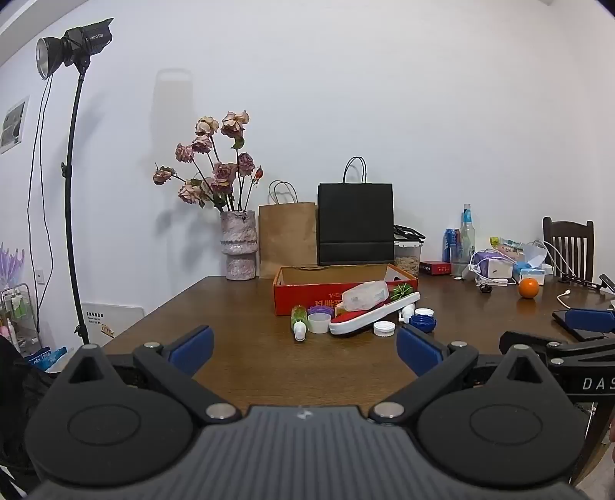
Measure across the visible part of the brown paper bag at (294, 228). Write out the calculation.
True size ≈ 20.4 cm
Endpoints: (259, 229), (315, 228)
Apparent size = √((315 − 259)² + (229 − 228)²) = 56 px
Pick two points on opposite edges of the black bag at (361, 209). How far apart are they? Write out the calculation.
True size ≈ 25.2 cm
Endpoints: (318, 211), (392, 209)
Apparent size = √((392 − 318)² + (211 − 209)²) = 74 px
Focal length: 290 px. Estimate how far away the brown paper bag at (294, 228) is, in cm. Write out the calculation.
Distance from the camera = focal length × true size ÷ apparent size = 290 × 20.4 ÷ 56 = 105.6 cm
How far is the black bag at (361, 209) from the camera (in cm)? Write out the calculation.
Distance from the camera = focal length × true size ÷ apparent size = 290 × 25.2 ÷ 74 = 98.8 cm
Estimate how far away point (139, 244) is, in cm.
107.8
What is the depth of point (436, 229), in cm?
103.9
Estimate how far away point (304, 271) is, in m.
0.835
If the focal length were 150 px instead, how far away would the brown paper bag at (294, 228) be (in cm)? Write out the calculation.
Distance from the camera = focal length × true size ÷ apparent size = 150 × 20.4 ÷ 56 = 54.6 cm
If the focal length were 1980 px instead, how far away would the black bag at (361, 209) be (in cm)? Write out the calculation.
Distance from the camera = focal length × true size ÷ apparent size = 1980 × 25.2 ÷ 74 = 674.3 cm
